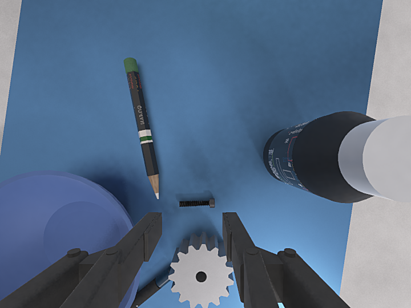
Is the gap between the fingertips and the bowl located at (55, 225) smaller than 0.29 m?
yes
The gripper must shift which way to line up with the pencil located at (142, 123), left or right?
left
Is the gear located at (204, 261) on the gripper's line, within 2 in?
yes
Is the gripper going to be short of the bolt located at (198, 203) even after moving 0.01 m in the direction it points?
yes
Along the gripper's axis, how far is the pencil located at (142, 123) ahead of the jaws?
2.4 cm
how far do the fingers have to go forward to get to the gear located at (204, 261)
0.6 cm
